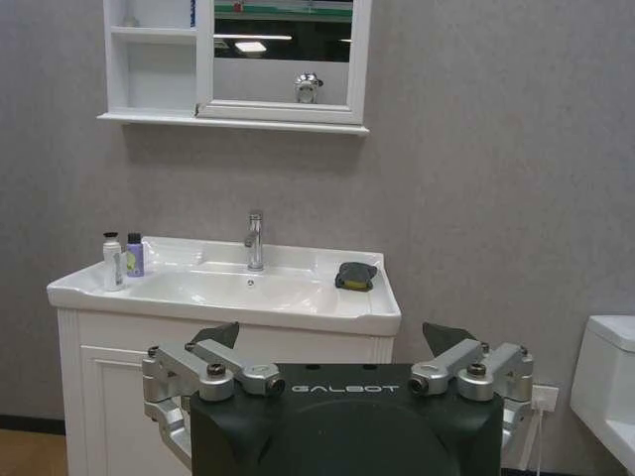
Question: How far is pixel (218, 77) from me, looking through this camera (cm)?
Answer: 105.4 cm.

Question: What's the range from the camera to pixel (540, 344) (cm)?
Answer: 117.3 cm.

Question: Find the distance between pixel (381, 160) and the camera. In cm, please.
Answer: 111.6 cm.

Question: From this vantage point, how far off is pixel (222, 91) (cm)?
Answer: 106.1 cm.

Question: Quick one: depth of pixel (472, 83) (cm)?
Answer: 104.3 cm.

Question: How far apart, point to point, are pixel (382, 54) and pixel (381, 160) (cm)?
Answer: 28.6 cm.

Question: Any idea how far pixel (258, 207) is from pixel (218, 77) (cm)?
Answer: 38.0 cm.

